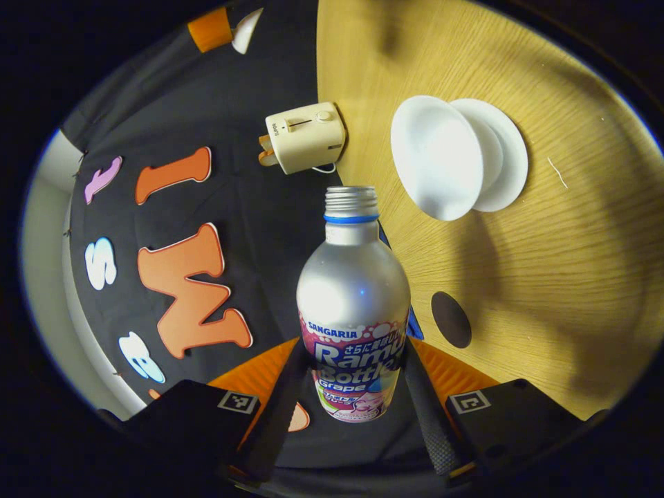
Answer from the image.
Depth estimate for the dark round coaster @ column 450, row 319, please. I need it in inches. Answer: ~9.9 inches
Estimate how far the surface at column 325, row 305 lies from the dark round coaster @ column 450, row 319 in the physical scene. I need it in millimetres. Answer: ~237 millimetres
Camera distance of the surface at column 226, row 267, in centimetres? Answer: ~51.9 centimetres
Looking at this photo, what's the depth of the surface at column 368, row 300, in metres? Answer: ~0.090 metres
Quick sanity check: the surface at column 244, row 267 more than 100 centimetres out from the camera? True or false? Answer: false
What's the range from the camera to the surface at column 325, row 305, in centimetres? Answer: ~9.4 centimetres
